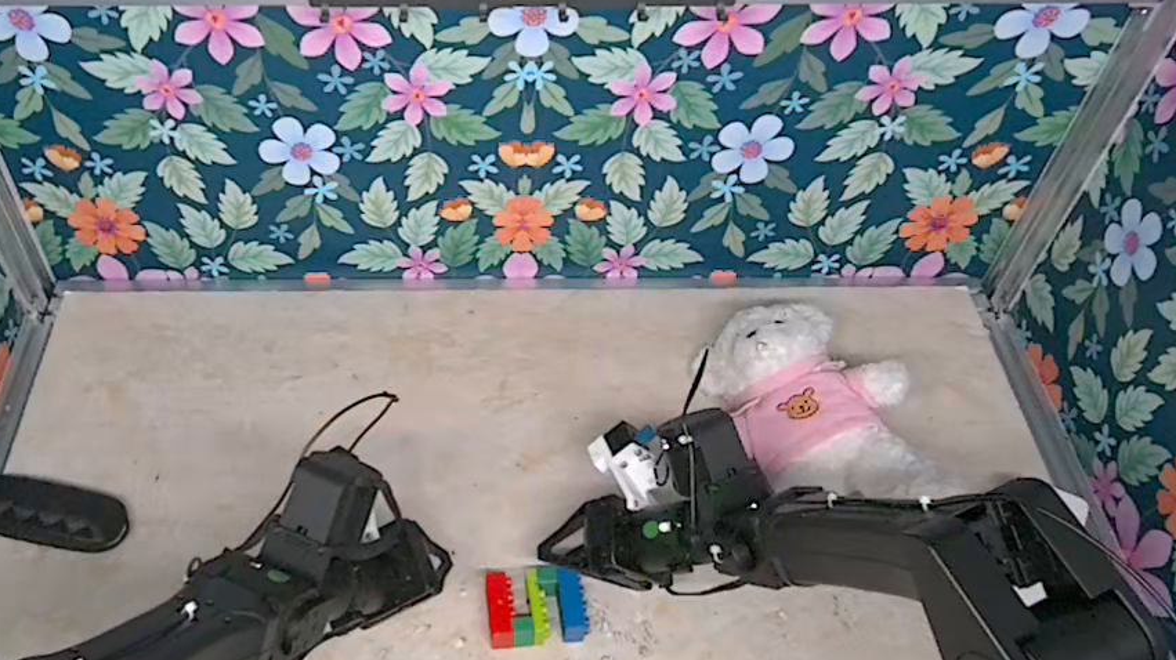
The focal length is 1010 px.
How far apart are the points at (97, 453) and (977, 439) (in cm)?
95.4
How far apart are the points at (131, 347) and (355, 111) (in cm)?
38.1
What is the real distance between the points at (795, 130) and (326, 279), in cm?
57.3
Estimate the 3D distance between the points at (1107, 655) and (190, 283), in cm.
103.2
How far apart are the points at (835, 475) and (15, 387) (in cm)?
91.6
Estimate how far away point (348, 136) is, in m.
1.105
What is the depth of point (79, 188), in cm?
115.4
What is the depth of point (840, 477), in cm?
98.5
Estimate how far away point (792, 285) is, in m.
1.256
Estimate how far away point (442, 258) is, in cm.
123.0
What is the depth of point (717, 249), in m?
1.226
